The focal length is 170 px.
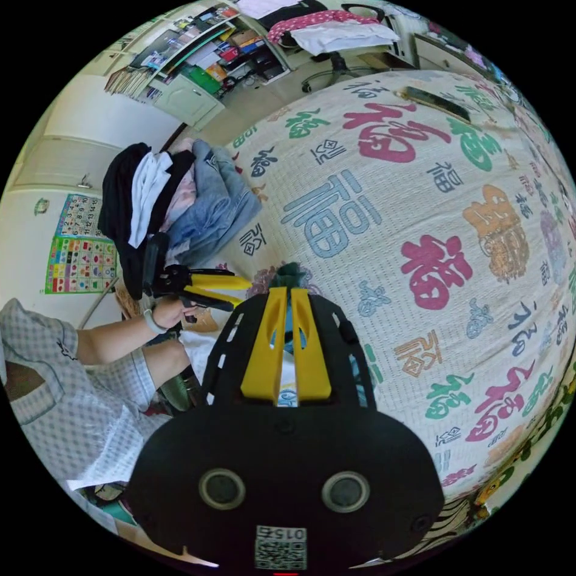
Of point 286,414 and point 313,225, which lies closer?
point 286,414

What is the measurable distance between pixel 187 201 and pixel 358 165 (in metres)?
0.298

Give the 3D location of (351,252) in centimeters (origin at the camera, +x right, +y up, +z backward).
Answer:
(9.6, 5.5, -24.7)

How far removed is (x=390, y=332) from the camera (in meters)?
0.224

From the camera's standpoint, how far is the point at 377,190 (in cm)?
22.5

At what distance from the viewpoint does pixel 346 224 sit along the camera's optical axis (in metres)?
0.249

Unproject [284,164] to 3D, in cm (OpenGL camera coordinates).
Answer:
(-0.6, 24.5, -29.0)

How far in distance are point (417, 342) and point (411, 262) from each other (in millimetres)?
120

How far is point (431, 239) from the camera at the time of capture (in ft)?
0.640

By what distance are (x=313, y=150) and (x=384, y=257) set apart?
239mm

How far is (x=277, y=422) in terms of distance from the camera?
44 millimetres

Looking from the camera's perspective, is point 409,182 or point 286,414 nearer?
point 286,414

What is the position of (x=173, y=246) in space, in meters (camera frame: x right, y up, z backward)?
(-0.239, 0.088, -0.308)

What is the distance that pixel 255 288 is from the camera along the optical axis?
1.018ft

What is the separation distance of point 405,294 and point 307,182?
0.246 m

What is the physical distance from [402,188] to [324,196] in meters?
0.131

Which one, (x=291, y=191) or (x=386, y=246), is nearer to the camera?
(x=386, y=246)

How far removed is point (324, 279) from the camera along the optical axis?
0.266 m

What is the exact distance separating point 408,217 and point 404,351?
20.2 centimetres

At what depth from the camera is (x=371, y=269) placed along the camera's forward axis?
0.773 feet

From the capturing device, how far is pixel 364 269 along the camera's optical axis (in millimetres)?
240
